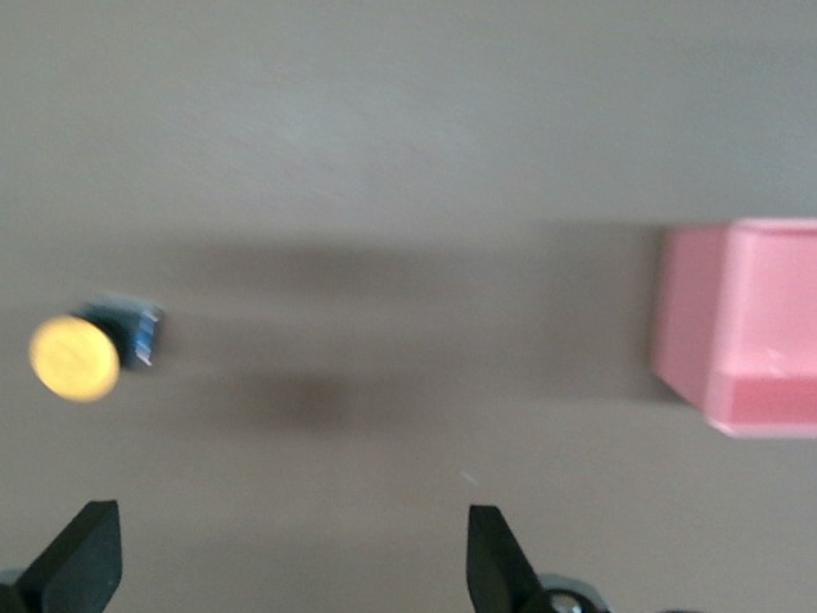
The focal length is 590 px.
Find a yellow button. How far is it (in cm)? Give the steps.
Position in the image: (75, 360)
Opposite edges: (48, 385), (101, 332)
Size in pixels = √((101 - 48)² + (385 - 332)²) = 75 px
True size ≈ 3.7 cm
Depth = focal length × true size / size in pixels = 590 × 3.7 / 75 = 29.1 cm
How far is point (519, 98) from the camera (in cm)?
33.6
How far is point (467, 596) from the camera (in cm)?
39.2
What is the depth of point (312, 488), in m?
0.38
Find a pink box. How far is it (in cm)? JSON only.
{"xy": [751, 321], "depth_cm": 36.2}
